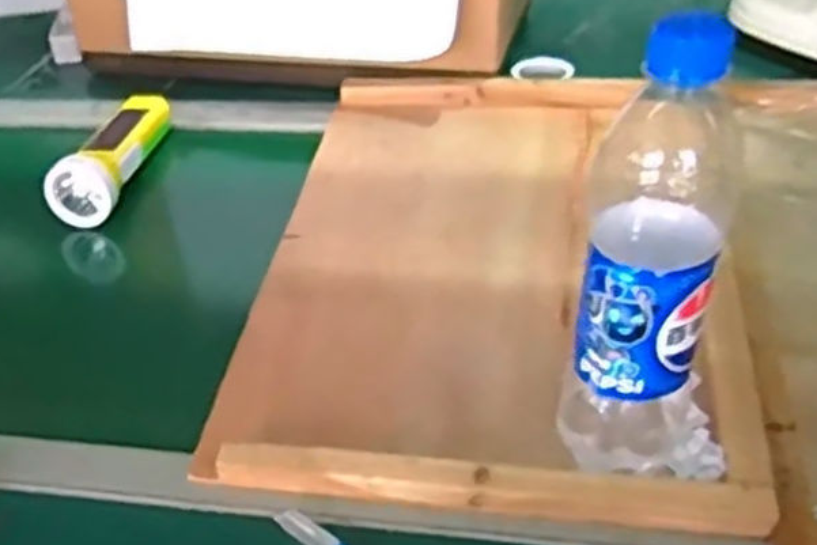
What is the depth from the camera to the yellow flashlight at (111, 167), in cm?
81.9
